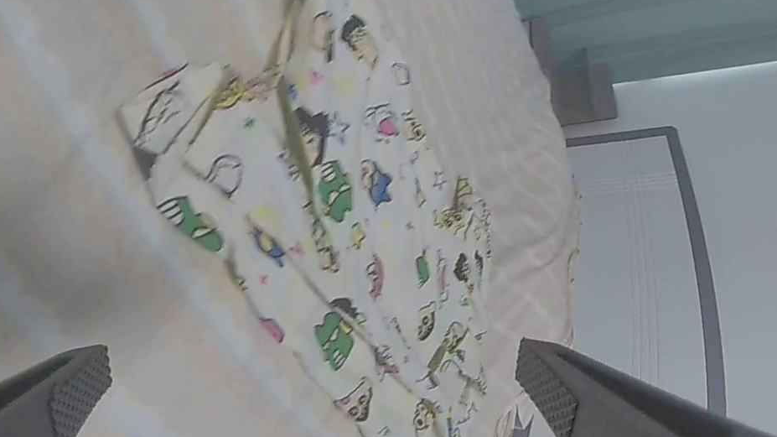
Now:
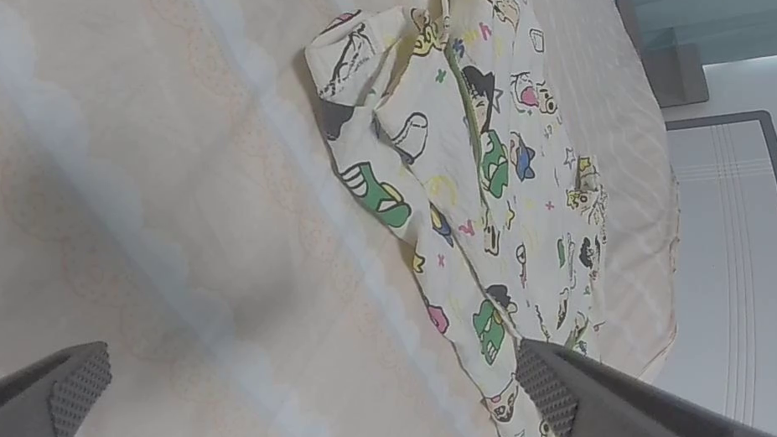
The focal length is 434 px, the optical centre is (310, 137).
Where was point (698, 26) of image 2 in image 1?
[611, 46]
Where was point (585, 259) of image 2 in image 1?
[460, 273]
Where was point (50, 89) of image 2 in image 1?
out of view
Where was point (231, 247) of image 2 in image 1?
[56, 266]
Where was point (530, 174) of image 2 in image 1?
[386, 197]
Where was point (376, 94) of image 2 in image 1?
[182, 142]
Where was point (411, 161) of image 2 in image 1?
[230, 194]
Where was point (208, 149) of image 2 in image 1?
[35, 190]
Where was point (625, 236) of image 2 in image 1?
[513, 250]
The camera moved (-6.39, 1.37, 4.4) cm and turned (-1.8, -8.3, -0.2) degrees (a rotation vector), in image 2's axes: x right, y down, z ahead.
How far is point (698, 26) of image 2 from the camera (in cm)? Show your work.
Same point in image 1: (611, 46)
Lens distortion: too large to triangulate
Depth ≈ 130.9 cm
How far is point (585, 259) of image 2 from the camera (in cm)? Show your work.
Same point in image 1: (460, 273)
Lens distortion: too large to triangulate
Depth ≈ 46.9 cm
